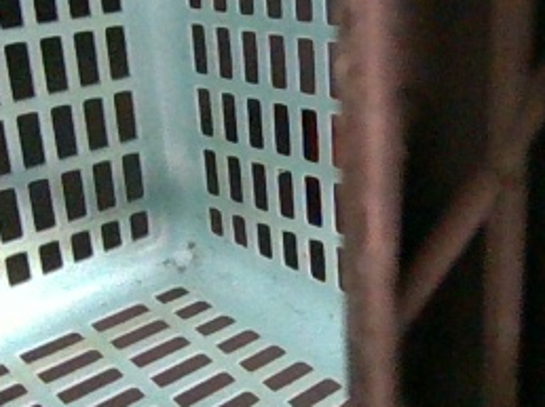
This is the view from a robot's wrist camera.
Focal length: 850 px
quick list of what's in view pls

slotted container, brownish bars, dark background

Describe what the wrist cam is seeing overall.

The view looks into the inside corner of a pale blue-green basket with rectangular slots in its sides and floor, and no objects are visible in it. On the right, a blurry brownish upright bar blocks part of the view, with a diagonal bar and dark background beyond it.

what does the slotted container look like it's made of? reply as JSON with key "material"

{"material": "plastic"}

Under 0.2 metres from the camera, the basket wall located at <243, 30>? Answer yes or no.

No.

Tell me the distance from the camera to the surface at <317, 57>.

0.304 metres.

